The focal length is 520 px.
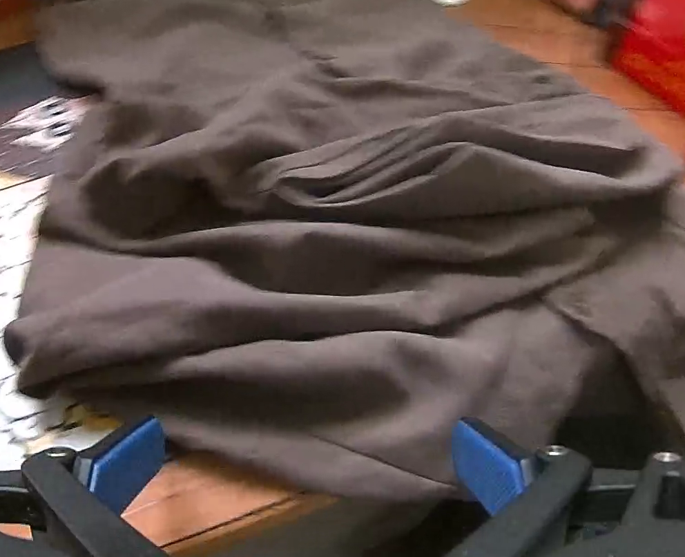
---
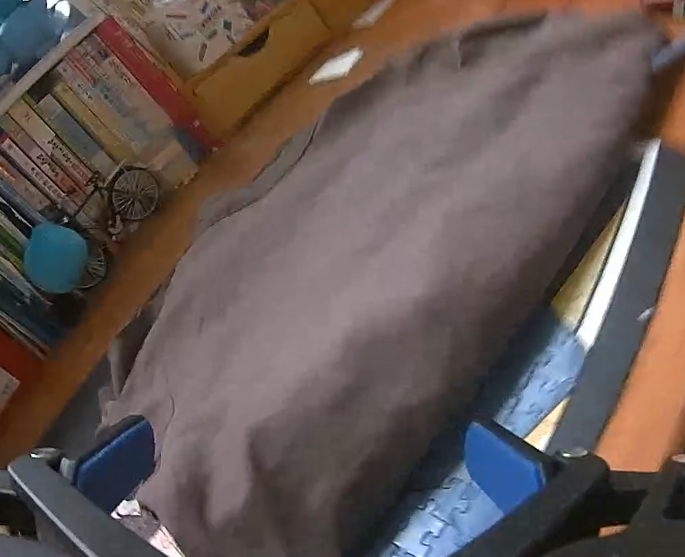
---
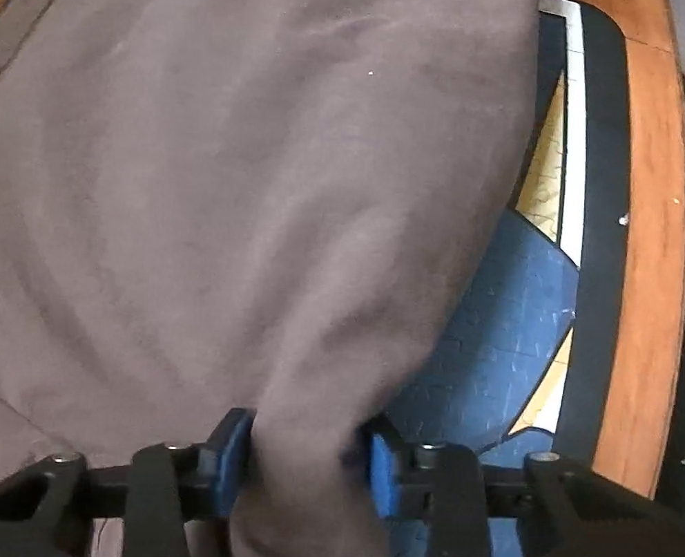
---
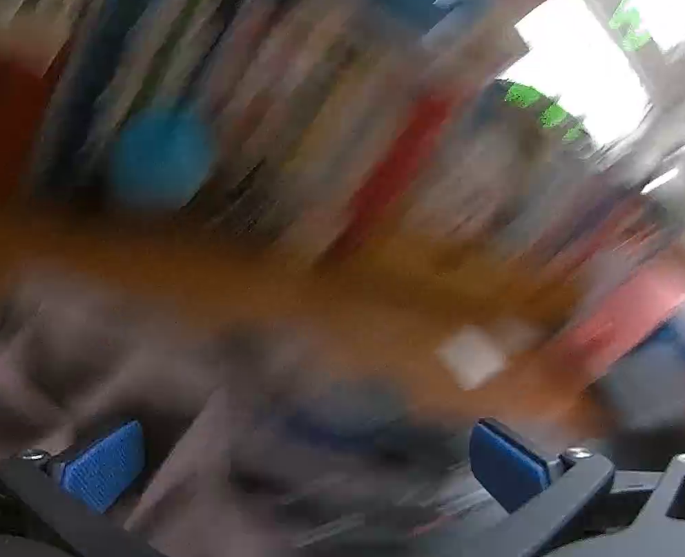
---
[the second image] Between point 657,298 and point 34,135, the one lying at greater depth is point 34,135.
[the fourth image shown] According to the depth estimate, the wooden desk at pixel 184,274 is 406 mm from the camera.
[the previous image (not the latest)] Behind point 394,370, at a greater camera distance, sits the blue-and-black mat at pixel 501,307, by 27 mm.
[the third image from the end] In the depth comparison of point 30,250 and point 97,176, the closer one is point 30,250.
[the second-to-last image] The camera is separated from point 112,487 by 84 mm.
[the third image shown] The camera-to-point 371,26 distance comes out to 173 mm.
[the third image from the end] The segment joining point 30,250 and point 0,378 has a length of 151 mm.
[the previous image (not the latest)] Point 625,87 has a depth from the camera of 171 mm.
